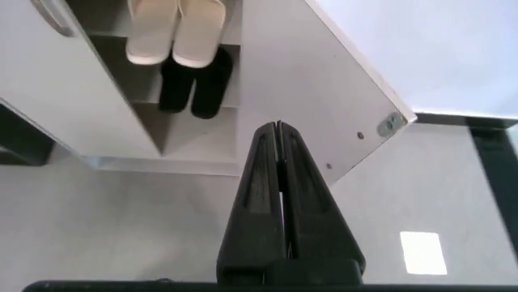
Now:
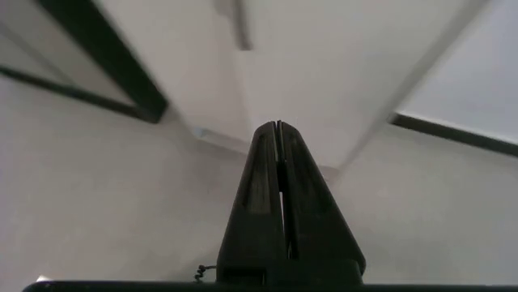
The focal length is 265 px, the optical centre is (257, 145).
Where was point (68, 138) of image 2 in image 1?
out of view
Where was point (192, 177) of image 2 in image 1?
[98, 210]
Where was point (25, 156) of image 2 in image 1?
out of view
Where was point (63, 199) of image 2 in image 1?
out of view
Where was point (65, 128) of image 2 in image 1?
out of view
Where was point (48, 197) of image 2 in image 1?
out of view
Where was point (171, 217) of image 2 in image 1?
[80, 260]
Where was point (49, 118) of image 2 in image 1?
out of view
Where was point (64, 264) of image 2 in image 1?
out of view
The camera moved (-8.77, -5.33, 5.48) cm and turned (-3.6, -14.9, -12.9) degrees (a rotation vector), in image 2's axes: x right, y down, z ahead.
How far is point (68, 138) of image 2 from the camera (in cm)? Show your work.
In image 1: out of view, so can't triangulate
Estimated depth ≈ 110.6 cm
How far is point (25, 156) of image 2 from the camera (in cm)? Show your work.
In image 1: out of view, so can't triangulate
Estimated depth ≈ 110.0 cm
